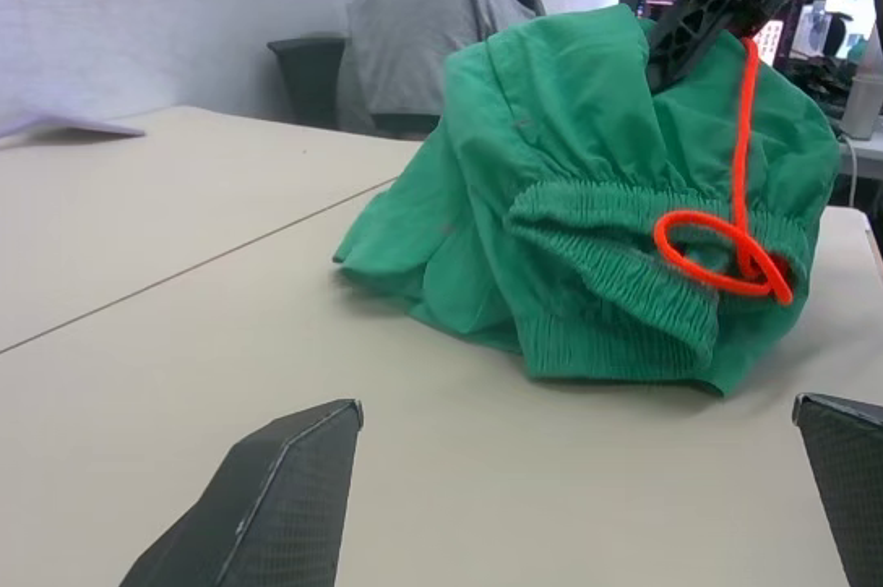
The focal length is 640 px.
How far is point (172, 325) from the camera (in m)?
0.298
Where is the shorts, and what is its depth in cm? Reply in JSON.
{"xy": [606, 222], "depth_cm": 28.0}
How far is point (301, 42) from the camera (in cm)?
88.7
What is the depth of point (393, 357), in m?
0.288
